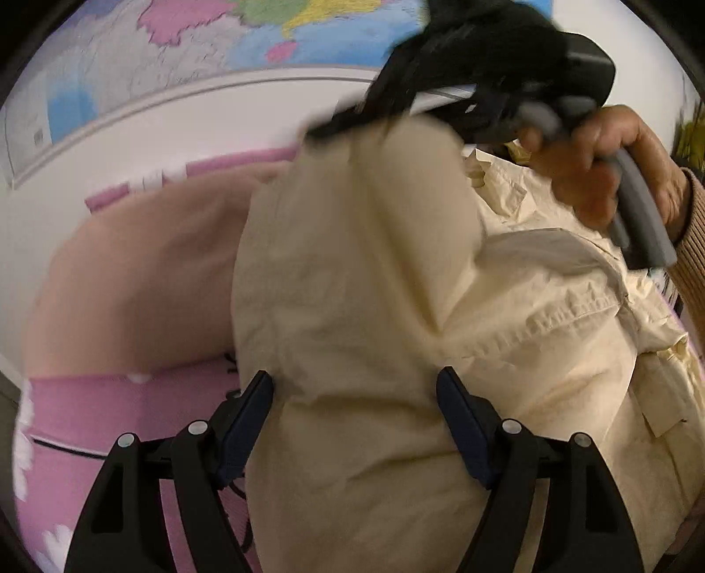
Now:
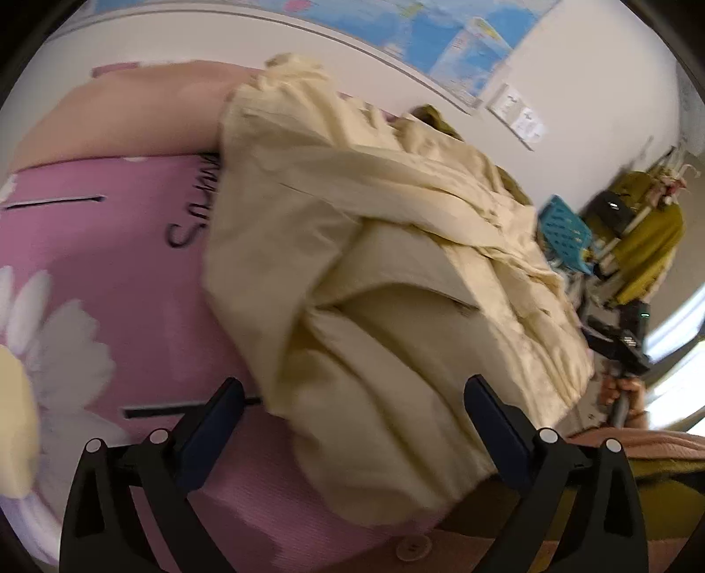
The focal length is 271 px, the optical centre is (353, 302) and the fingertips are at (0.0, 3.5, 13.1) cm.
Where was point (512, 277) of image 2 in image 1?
[654, 384]
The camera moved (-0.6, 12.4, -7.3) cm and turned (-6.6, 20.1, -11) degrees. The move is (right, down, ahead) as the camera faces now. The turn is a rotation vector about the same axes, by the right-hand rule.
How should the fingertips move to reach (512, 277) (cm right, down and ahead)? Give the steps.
Match in image 1: (654, 384)
Lens distortion: too large to triangulate
Depth by eye ~ 28.6 cm
Right of the camera ~ 19.2 cm
Down from the camera ~ -2.9 cm
Offset = (right, down, depth) - fingertips = (19.2, -2.9, 28.6) - (0.0, 3.5, 13.1) = (19.2, -6.4, 15.5) cm
Is that point where the fingertips would close? no
